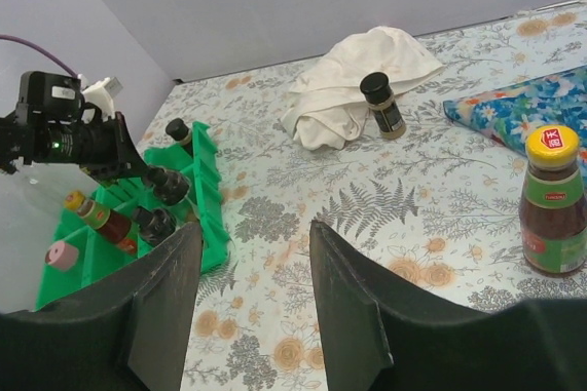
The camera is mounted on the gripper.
- By how much, and which way, is the yellow-capped bottle at column 553, row 208 off to the side of the gripper?
a) 10 in to the left
b) 10 in to the right
- b
